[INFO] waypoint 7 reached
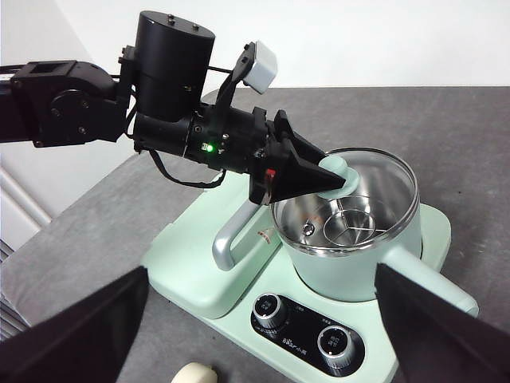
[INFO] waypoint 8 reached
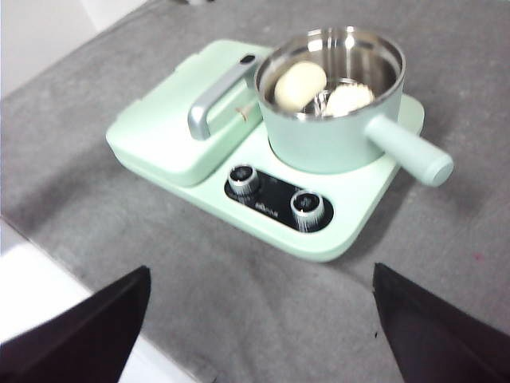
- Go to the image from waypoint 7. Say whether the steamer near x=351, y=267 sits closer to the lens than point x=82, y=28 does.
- yep
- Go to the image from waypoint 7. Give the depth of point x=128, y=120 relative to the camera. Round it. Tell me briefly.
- Depth: 31 centimeters.
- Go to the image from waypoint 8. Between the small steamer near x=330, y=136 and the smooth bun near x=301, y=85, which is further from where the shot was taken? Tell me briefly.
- The smooth bun is deeper.
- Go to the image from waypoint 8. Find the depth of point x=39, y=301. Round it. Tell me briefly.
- Maybe 44 centimeters.
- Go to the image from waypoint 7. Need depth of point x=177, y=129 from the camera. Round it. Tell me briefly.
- The camera is 31 centimeters from point x=177, y=129.
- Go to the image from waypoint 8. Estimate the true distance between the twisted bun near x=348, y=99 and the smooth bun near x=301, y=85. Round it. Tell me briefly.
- Around 6 centimeters.
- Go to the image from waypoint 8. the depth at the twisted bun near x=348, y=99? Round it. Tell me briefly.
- Approximately 37 centimeters.
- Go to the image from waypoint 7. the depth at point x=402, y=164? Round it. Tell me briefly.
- Somewhere near 36 centimeters.
